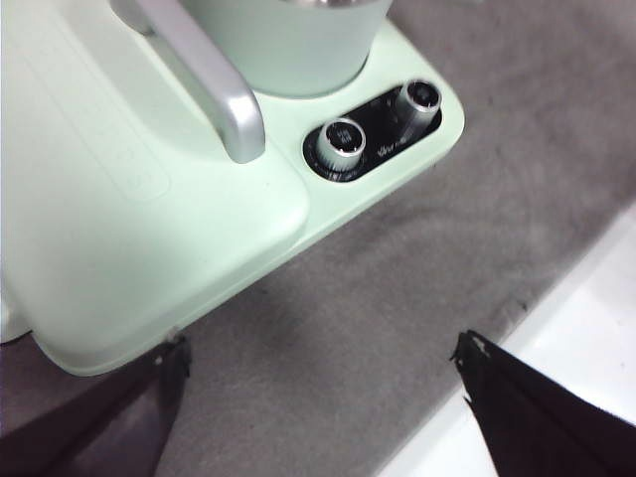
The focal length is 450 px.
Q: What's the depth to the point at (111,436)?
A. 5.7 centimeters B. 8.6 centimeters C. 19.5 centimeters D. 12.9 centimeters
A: B
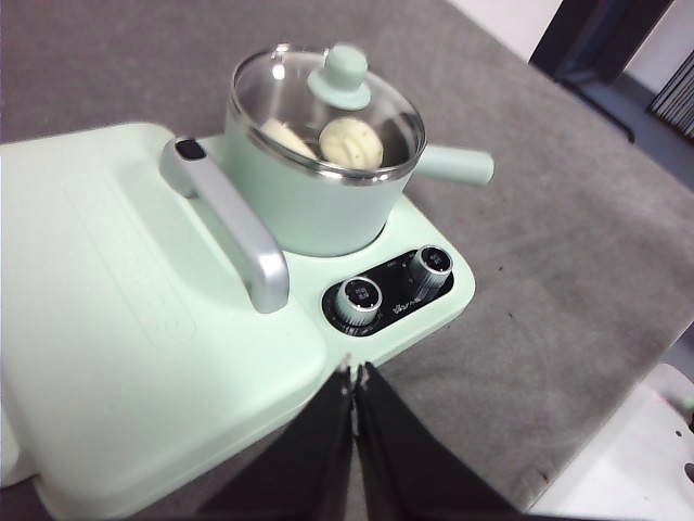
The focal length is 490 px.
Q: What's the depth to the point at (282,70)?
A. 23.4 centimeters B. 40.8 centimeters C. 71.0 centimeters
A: B
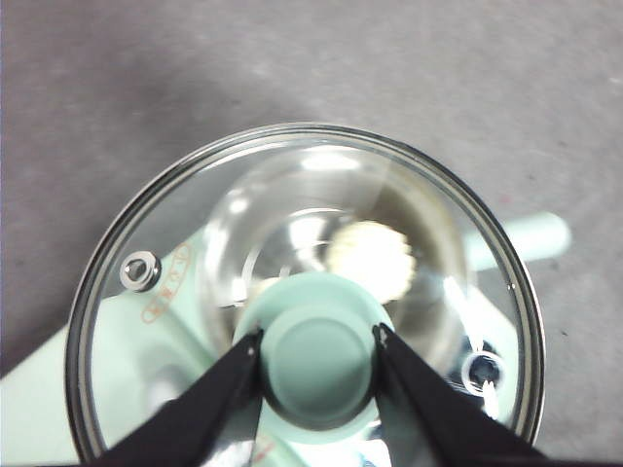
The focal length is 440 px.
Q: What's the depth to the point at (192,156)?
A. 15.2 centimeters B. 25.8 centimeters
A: A
